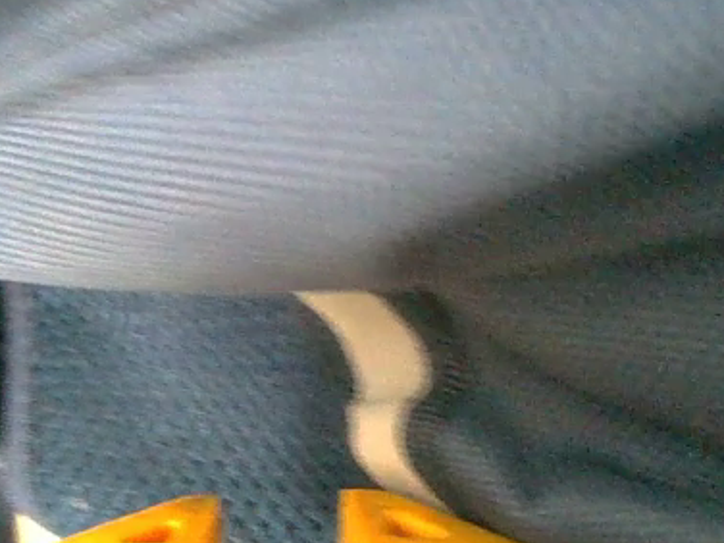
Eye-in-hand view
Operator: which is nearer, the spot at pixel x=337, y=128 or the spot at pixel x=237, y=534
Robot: the spot at pixel x=337, y=128
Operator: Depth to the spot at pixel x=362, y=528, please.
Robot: ~81 millimetres
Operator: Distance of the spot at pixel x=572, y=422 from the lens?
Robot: ~79 millimetres
